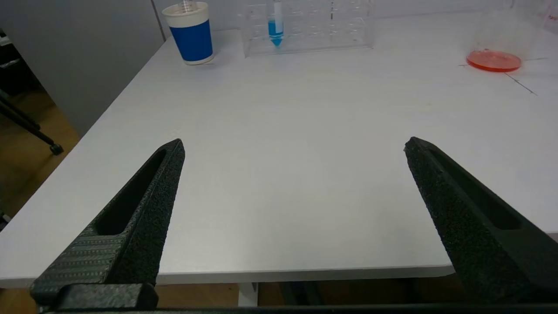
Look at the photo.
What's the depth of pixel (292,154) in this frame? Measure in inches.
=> 12.4 inches
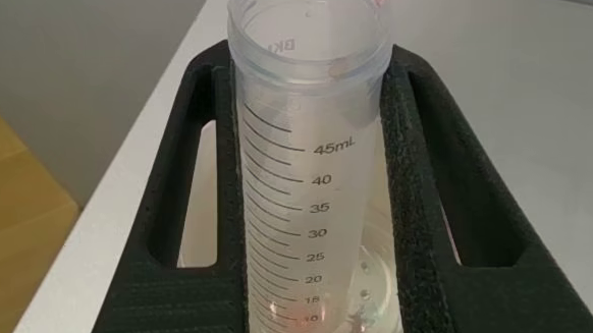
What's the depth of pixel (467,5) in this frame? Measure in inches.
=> 12.4 inches
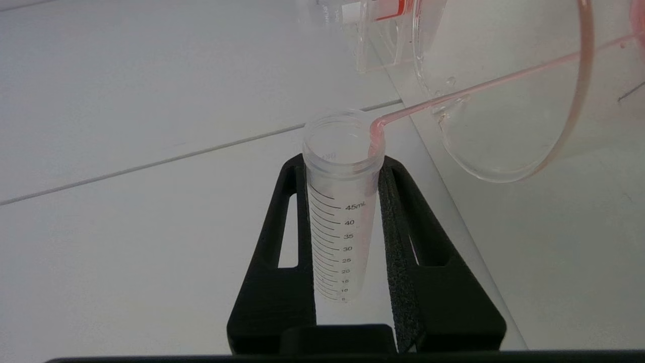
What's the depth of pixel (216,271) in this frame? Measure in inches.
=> 13.6 inches
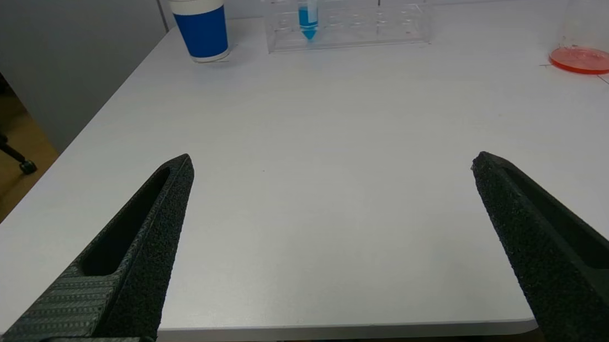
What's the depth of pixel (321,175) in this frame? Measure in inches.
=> 12.4 inches
